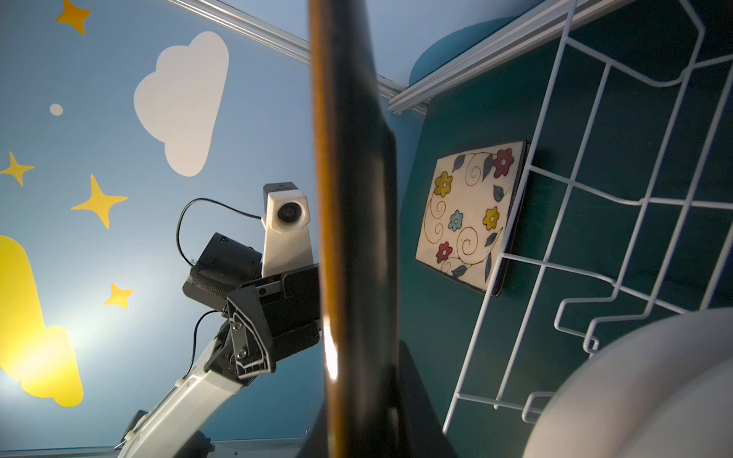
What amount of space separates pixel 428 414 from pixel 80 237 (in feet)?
2.74

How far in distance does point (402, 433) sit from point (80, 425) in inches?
39.62

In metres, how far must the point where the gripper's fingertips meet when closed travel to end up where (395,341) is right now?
0.04

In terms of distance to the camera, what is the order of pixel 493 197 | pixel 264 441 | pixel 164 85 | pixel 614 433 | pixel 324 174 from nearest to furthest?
1. pixel 324 174
2. pixel 614 433
3. pixel 493 197
4. pixel 164 85
5. pixel 264 441

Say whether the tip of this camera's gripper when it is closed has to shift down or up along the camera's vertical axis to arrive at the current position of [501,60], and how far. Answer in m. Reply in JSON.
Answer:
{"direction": "up", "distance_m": 0.259}

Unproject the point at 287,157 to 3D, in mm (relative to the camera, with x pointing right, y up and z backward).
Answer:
(-215, 128, -679)

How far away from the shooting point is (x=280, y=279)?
9.60 inches

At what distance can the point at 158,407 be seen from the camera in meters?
0.34

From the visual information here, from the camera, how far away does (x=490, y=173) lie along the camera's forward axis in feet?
1.38

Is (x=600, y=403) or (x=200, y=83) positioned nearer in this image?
(x=600, y=403)

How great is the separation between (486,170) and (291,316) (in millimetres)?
364

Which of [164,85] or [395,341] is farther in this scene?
[164,85]

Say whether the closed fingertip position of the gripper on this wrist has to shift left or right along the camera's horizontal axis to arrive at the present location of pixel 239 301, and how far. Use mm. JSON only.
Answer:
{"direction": "left", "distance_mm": 107}

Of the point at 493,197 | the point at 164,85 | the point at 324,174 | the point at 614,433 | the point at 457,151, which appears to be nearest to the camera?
the point at 324,174

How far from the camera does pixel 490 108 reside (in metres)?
0.47

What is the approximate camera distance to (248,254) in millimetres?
286

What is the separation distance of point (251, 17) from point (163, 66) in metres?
0.22

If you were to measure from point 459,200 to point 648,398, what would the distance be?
15.40 inches

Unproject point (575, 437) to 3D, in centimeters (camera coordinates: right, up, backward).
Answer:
(9.0, -9.3, -11.1)

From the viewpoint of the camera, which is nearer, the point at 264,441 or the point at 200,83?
the point at 200,83

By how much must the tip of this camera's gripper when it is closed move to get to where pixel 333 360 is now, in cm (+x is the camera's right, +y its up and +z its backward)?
(-0.6, 2.0, 4.0)

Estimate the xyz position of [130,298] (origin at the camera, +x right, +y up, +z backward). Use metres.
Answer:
(-0.576, -0.203, -0.618)

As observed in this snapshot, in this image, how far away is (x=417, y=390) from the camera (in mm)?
69

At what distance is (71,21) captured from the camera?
1.702 feet

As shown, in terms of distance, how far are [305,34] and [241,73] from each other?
0.580 ft

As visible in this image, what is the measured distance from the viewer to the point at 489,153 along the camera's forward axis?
1.400 feet

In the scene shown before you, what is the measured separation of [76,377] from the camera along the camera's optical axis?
1.999ft
